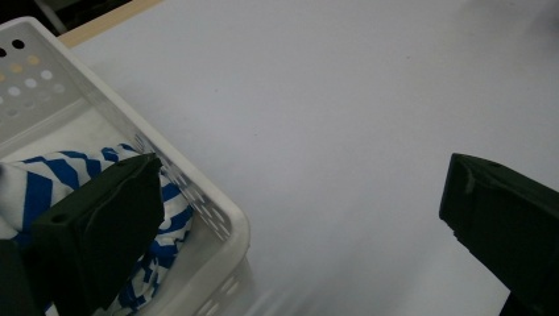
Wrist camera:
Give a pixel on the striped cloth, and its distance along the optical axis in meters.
column 40, row 191, 0.121 metres
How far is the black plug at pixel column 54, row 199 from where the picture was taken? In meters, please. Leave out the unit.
Not in frame.
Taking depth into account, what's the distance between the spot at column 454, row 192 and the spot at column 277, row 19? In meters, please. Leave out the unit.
0.325
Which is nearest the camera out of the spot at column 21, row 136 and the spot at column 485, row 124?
spot at column 485, row 124
